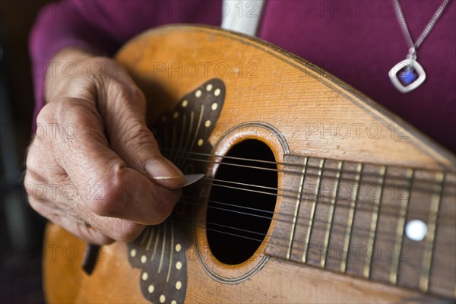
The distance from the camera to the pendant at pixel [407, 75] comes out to 0.339 meters.
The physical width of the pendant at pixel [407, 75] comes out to 0.018 meters.
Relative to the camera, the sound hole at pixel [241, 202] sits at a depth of 0.364 meters.
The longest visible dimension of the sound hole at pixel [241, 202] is 0.069 meters.
